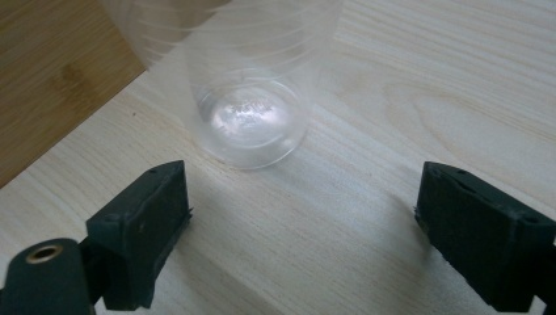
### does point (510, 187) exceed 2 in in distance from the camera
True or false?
true

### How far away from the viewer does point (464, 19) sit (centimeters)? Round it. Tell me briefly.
Point (464, 19) is at a depth of 16 cm.

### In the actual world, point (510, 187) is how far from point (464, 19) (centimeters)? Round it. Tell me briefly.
The vector from point (510, 187) to point (464, 19) has a length of 10 cm.

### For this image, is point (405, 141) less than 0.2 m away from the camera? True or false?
true

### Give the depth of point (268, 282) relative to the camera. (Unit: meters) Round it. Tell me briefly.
From the lens, point (268, 282) is about 0.09 m away.

